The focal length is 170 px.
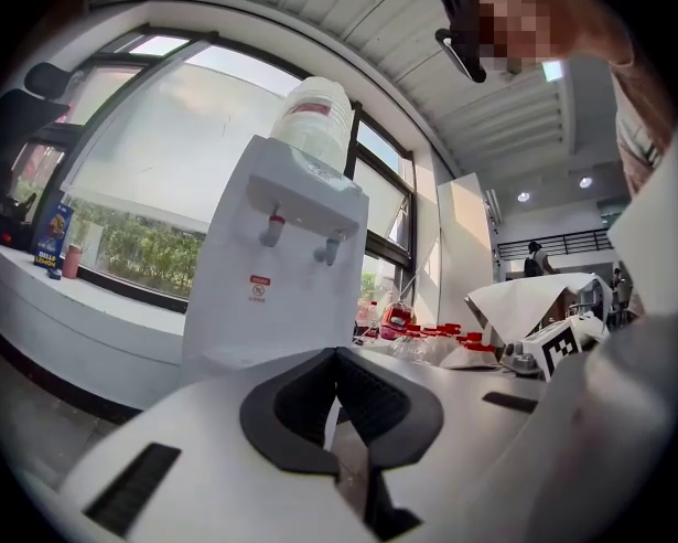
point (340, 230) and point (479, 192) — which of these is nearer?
point (340, 230)

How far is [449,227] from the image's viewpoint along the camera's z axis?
130.6 centimetres

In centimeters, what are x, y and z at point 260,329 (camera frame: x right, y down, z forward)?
(-13.1, 9.8, 25.7)

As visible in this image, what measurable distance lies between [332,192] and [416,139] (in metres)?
2.17

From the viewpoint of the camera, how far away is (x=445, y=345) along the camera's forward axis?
70.9cm

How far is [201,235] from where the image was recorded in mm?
649

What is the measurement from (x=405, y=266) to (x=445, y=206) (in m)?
0.69

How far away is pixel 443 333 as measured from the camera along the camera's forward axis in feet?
2.69

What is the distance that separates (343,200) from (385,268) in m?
1.27

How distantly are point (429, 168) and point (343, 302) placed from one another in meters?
2.00

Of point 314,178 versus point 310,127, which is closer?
point 314,178

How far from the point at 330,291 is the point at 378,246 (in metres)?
1.01

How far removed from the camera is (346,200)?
0.34 m

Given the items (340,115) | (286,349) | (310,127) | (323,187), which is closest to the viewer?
(286,349)

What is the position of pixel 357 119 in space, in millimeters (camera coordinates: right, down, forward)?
(188, -1437, 1243)

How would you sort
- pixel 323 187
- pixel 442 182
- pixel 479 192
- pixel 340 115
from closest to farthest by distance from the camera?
pixel 323 187 < pixel 340 115 < pixel 479 192 < pixel 442 182

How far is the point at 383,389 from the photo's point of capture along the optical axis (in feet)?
0.20

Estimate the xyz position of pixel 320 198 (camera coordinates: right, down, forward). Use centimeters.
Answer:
(-3.5, -14.1, 30.2)

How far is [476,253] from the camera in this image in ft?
3.55

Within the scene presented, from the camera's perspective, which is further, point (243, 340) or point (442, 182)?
point (442, 182)

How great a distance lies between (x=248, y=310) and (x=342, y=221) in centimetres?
24.4

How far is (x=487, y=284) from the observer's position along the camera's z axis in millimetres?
974

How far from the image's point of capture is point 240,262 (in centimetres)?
24.6
